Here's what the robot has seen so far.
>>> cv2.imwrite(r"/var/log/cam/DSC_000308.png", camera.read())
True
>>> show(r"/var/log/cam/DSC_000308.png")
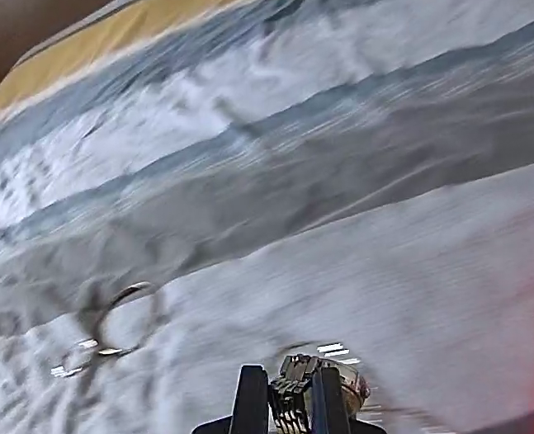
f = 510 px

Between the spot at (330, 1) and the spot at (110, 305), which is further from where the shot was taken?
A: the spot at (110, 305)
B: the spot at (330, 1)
B: the spot at (330, 1)
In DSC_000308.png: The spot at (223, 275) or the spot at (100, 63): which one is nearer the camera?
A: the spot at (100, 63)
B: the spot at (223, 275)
B: the spot at (223, 275)
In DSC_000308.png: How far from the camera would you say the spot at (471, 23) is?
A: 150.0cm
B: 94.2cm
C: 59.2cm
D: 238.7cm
C: 59.2cm
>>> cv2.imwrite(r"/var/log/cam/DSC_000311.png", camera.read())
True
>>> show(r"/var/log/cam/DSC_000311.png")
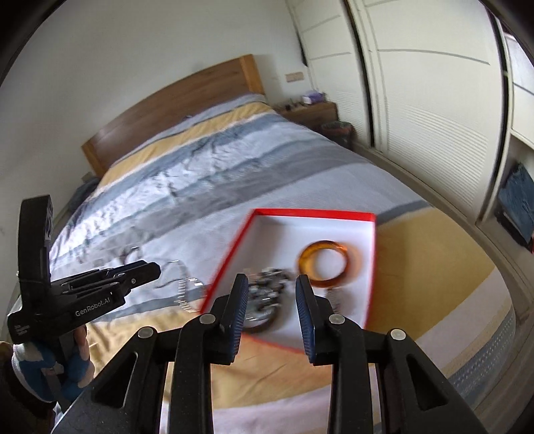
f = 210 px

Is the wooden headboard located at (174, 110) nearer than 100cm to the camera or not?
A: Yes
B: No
B: No
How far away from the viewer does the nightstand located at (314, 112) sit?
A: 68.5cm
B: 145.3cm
B: 145.3cm
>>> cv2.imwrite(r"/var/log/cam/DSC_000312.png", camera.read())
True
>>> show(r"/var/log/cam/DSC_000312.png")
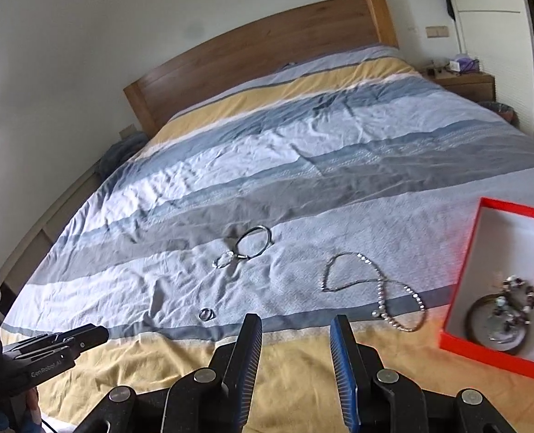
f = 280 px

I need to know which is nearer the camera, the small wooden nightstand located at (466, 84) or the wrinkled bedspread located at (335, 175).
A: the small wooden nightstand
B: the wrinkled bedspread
B: the wrinkled bedspread
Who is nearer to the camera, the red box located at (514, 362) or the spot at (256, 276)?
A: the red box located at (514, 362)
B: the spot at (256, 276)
A: the red box located at (514, 362)
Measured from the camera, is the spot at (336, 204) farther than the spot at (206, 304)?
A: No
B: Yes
B: Yes
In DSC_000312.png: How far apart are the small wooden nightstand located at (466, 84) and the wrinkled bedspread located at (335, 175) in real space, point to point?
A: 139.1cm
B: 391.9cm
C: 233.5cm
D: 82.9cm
A: 139.1cm
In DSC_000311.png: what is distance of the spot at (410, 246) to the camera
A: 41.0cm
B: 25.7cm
B: 25.7cm
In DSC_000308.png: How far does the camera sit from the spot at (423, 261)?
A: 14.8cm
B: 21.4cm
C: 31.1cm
C: 31.1cm
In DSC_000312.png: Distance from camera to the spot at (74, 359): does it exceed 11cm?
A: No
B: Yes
B: Yes
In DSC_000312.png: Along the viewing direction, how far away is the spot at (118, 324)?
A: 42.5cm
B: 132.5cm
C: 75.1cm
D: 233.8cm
A: 42.5cm
